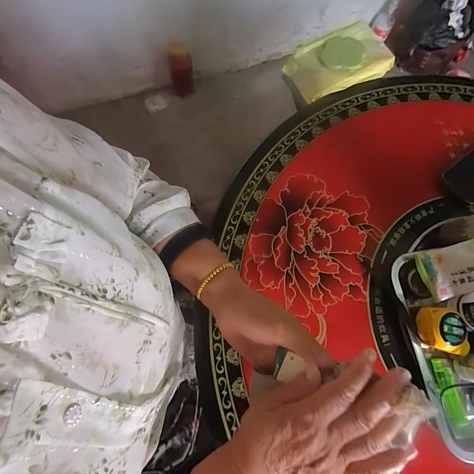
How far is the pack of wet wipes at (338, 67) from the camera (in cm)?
56.9
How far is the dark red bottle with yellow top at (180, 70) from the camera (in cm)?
111.1
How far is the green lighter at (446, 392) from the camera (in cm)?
40.7
